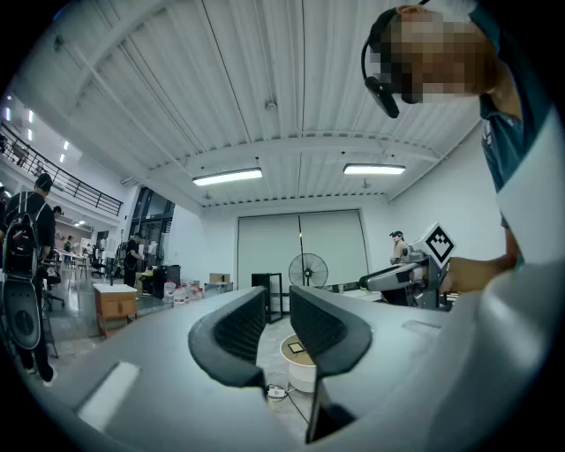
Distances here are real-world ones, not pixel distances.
spatial distance the spot at pixel <332, 271> to the spot at pixel <244, 219>	9.4 ft
which nearer the spot at pixel <305, 166> vs the spot at pixel <244, 219>	the spot at pixel <305, 166>
farthest of the spot at pixel <335, 133> and the spot at pixel <256, 163>	the spot at pixel <256, 163>
